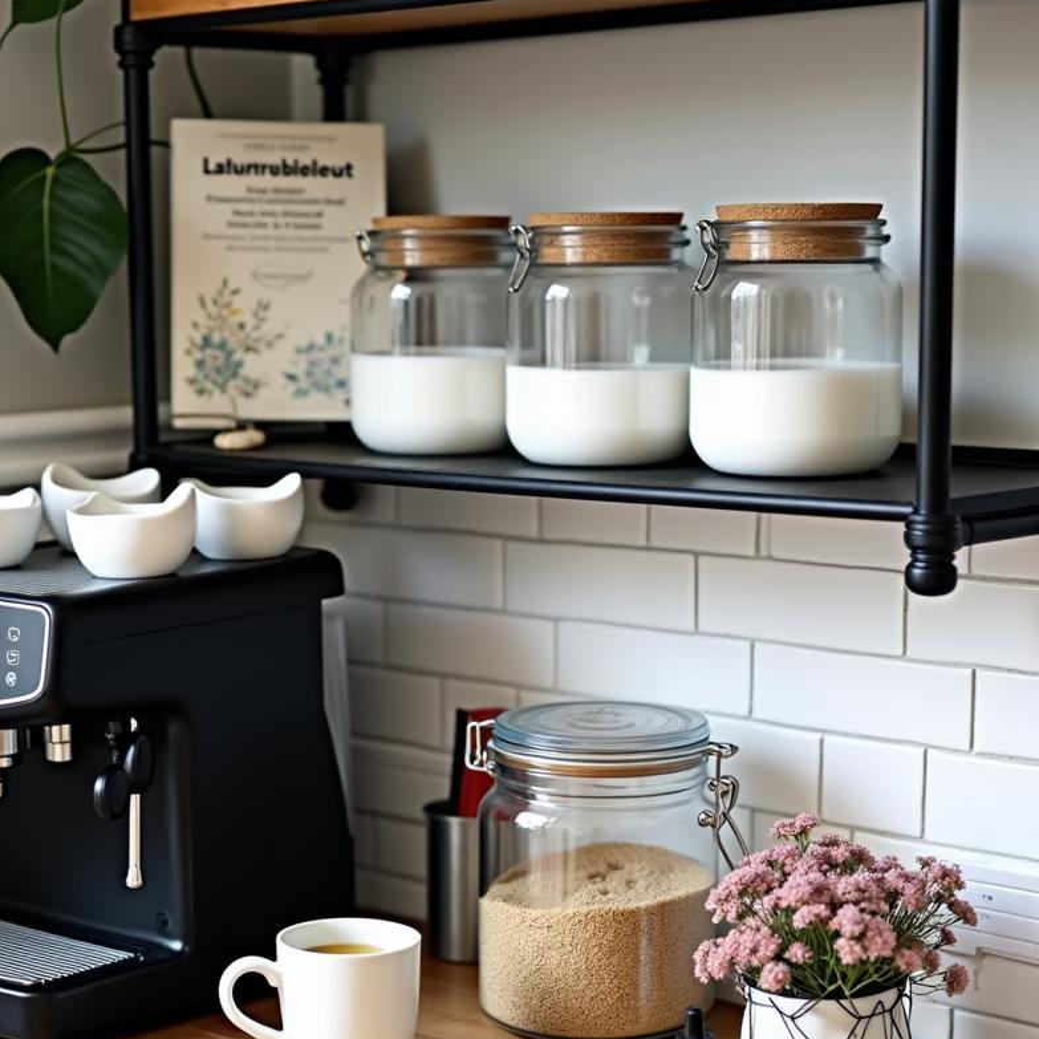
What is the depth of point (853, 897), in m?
1.65
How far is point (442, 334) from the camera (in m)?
1.95
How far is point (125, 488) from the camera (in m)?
2.06
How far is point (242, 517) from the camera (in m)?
1.98
